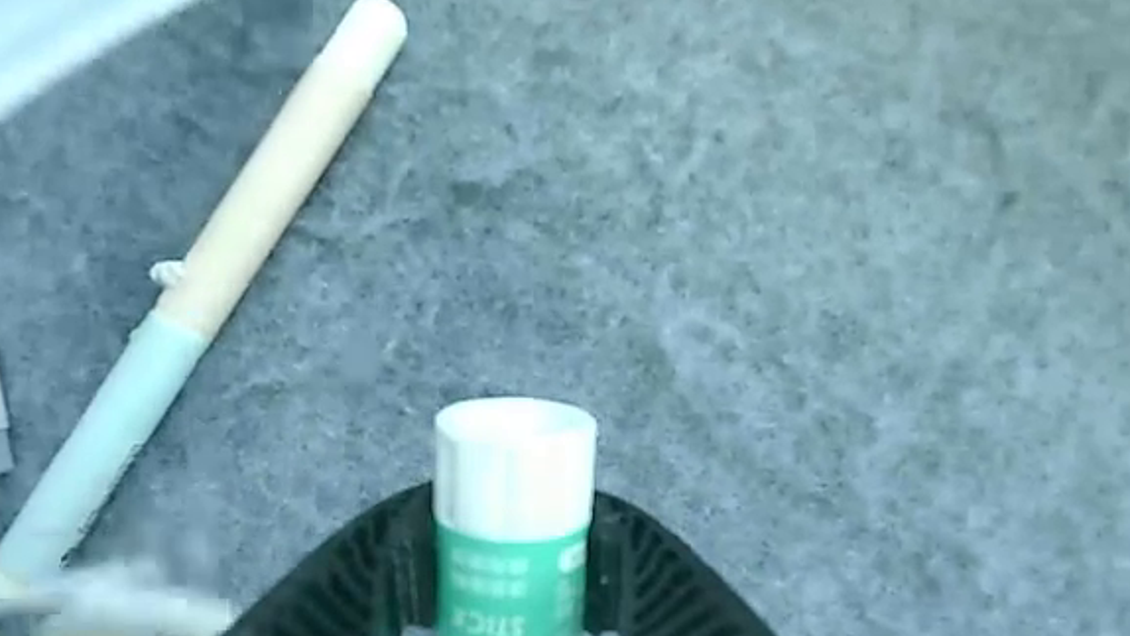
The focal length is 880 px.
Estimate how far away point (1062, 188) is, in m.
0.174
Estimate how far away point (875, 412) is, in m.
0.174
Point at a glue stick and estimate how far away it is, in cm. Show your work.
Location: (510, 623)
Endpoints: (438, 608), (583, 610)
Span in the image = √((583 − 438)² + (610 − 608)²) = 145 px
Physical span ≈ 1.9 cm
Distance from the camera = focal length × physical span ÷ span in the image = 880 × 1.9 ÷ 145 = 11.5 cm
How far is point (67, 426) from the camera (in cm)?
17.4
